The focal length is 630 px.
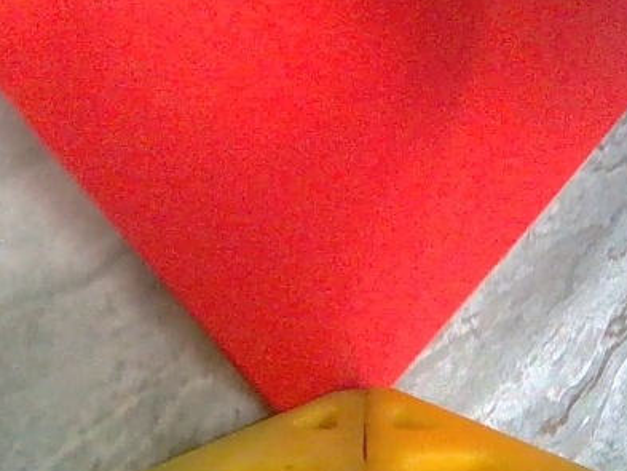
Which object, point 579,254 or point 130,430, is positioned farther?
point 579,254

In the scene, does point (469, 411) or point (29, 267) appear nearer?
point (29, 267)

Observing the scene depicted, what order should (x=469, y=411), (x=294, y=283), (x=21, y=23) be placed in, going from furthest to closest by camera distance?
1. (x=469, y=411)
2. (x=294, y=283)
3. (x=21, y=23)

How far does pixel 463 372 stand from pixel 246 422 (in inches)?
1.72

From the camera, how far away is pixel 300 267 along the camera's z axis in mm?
81

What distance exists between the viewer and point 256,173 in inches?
2.89

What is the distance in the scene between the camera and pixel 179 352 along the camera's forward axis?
2.95 inches

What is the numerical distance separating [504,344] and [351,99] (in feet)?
0.199

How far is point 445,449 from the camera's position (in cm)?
7.2

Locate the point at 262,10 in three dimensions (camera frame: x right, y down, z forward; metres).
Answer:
(-0.006, -0.025, 0.068)

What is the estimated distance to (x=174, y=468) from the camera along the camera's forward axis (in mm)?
71

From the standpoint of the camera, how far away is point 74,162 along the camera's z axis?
6.1 centimetres

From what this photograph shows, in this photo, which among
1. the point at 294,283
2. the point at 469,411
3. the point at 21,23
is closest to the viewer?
the point at 21,23

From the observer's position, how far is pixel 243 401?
0.272 ft

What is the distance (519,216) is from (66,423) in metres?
0.076

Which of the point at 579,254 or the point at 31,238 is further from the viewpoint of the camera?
the point at 579,254

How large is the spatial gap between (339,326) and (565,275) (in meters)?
0.058

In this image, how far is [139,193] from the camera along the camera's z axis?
0.217 ft

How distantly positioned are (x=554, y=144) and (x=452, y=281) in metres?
0.032

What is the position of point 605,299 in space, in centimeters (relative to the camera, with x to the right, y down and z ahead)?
(6.4, 1.4, 13.5)

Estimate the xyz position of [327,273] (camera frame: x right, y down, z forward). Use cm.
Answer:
(0.2, 0.5, 8.4)

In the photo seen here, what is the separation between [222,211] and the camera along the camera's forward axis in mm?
72

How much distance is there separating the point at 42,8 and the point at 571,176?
9.4 cm
